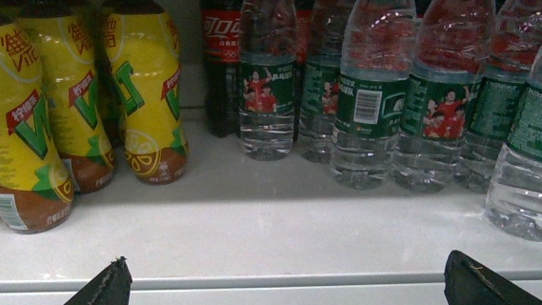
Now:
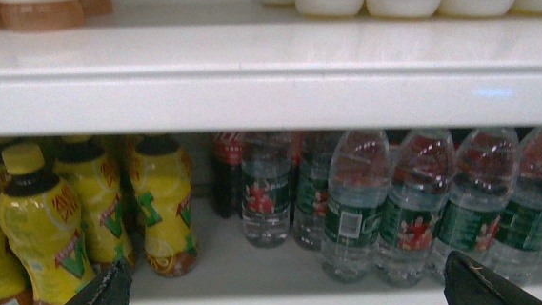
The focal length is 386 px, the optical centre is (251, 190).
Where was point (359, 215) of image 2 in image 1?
[379, 92]
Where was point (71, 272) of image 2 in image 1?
[30, 146]
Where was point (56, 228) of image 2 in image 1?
[7, 76]
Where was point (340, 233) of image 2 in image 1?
[355, 120]
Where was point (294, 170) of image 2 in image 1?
[300, 67]
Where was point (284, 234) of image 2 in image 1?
[287, 149]
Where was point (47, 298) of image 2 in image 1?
[0, 179]
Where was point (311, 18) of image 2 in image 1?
out of view
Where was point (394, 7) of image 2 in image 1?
out of view
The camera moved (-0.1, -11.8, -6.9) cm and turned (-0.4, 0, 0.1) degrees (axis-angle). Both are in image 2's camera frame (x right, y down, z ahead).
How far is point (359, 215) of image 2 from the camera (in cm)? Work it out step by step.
In image 1: (379, 92)
Lens distortion: small
Without the rotation = (379, 92) rotated by (0.4, 0, -0.1) degrees = (379, 89)
Disparity in y = 89 - 215 = -126 px
Pixels from centre = 89 - 190 = -101 px
Depth = (focal length · move down - pixels from centre · move ahead) / disparity = (386 · (-11.8) - (-101) · (-6.9)) / (-126) = (-4554.8 - 696.9) / (-126) = -5251.7 / (-126) = 41.7 cm
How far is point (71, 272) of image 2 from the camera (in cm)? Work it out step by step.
In image 1: (30, 146)
Lens distortion: small
Without the rotation = (30, 146) rotated by (0.4, 0, -0.1) degrees = (30, 144)
Disparity in y = 144 - 272 = -128 px
Pixels from centre = 144 - 190 = -46 px
Depth = (focal length · move down - pixels from centre · move ahead) / disparity = (386 · (-11.8) - (-46) · (-6.9)) / (-128) = (-4554.8 - 317.4) / (-128) = -4872.2 / (-128) = 38.1 cm
